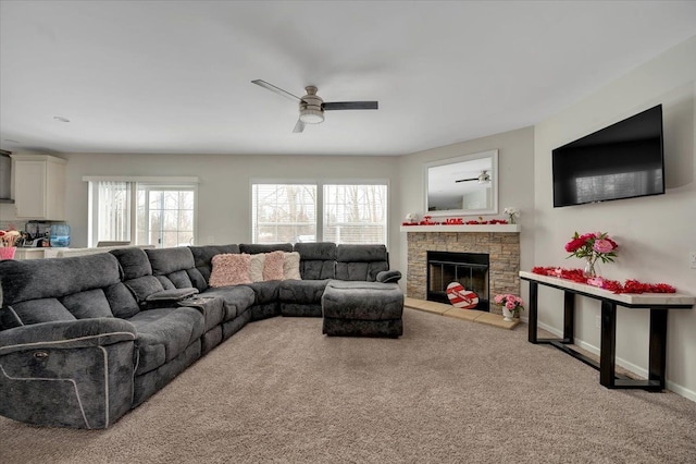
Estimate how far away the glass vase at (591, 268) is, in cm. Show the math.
Edge pixels: (590, 256), (590, 277)
True size ≈ 18.7 cm
Size in pixels = 277 − 256 = 21 px
Focal length ≈ 300 px
Distance = focal length × true size ÷ size in pixels = 300 × 18.7 ÷ 21 = 267.1 cm
